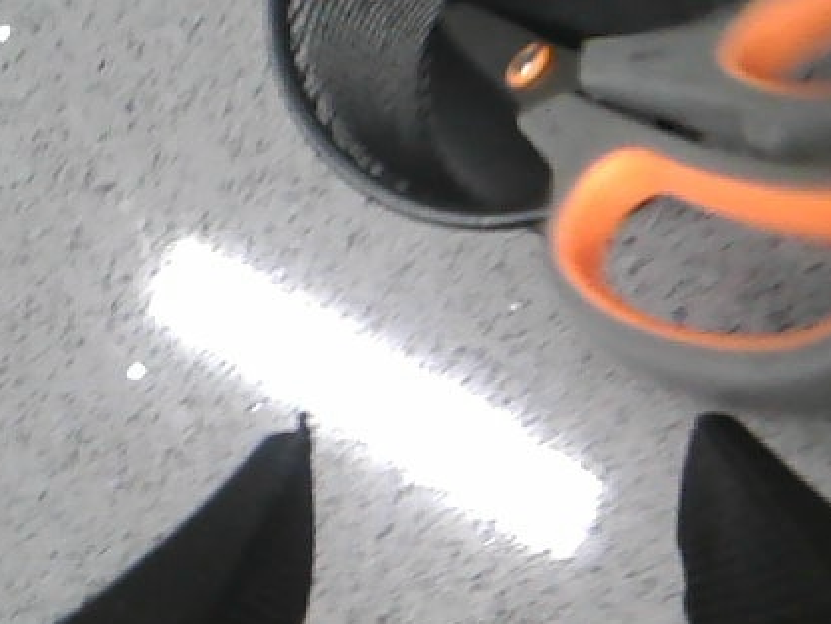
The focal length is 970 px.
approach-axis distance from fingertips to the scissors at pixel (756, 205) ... 6.3 cm
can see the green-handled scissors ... 0
